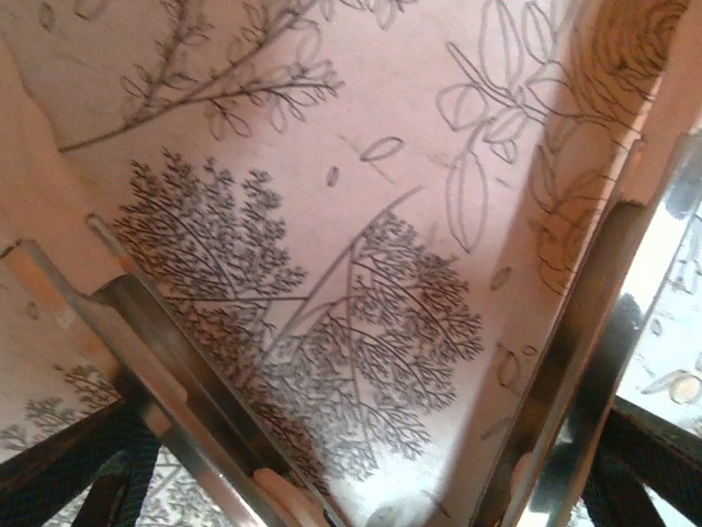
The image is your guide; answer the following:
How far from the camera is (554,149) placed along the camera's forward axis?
3.41 inches

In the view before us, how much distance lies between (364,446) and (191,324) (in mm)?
49

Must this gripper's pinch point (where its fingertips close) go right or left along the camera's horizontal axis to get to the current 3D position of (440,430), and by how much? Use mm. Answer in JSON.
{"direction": "right", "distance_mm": 19}

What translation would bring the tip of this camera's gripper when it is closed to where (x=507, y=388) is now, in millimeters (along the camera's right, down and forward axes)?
(34, -4, 2)

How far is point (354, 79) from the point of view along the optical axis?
0.269 feet

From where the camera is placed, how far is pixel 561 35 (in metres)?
0.08

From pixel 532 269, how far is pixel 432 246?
2.3cm

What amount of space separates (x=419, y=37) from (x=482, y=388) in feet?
0.25

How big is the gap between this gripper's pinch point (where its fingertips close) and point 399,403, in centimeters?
0.9

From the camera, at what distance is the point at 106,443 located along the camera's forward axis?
7.7cm

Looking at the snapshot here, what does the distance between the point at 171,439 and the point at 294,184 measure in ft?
0.18

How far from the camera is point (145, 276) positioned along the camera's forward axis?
89 millimetres

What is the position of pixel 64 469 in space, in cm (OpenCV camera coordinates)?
(-4.6, 3.2, 6.7)

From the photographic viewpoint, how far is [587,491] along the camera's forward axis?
8.8cm

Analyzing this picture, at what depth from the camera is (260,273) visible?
3.55 inches

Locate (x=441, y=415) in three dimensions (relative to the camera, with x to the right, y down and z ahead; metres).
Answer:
(0.021, 0.034, 0.099)

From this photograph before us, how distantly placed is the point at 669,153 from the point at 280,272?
0.252ft

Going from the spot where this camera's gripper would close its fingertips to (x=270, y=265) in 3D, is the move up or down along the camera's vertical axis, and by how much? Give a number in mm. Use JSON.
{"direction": "up", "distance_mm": 33}

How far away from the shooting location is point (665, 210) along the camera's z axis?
74 mm

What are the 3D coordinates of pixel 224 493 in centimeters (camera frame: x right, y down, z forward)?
(-2.5, 4.4, 8.2)

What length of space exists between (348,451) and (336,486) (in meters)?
0.01

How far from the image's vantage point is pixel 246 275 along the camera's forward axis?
90 millimetres
